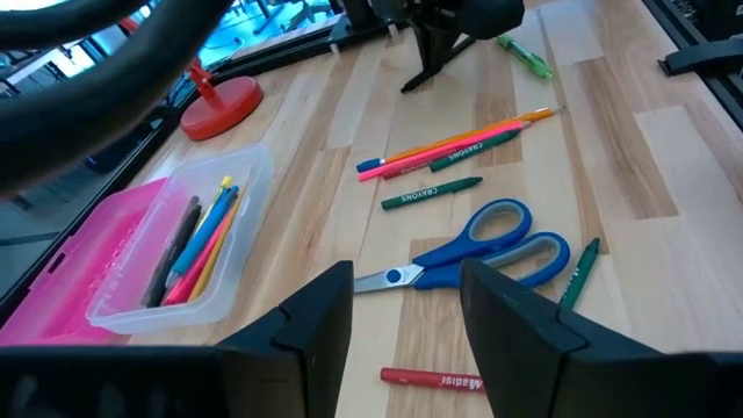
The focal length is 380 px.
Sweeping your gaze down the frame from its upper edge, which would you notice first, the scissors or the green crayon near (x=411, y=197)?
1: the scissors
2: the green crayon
2

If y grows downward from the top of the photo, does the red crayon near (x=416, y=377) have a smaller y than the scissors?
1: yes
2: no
2

